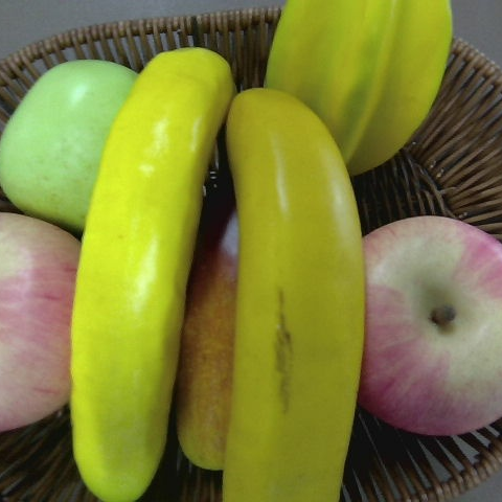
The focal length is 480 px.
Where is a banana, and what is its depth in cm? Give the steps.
Location: (301, 297)
Endpoints: (237, 295), (363, 296)
Apparent size = sqrt((363 - 237)**2 + (296 - 295)**2) = 126 px
Actual size ~ 4.0 cm
Distance = focal length * actual size / apparent size = 480 * 4.0 / 126 = 15.2 cm
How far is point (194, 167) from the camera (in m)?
0.166
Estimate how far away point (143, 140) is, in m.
0.162
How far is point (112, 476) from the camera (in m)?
0.170
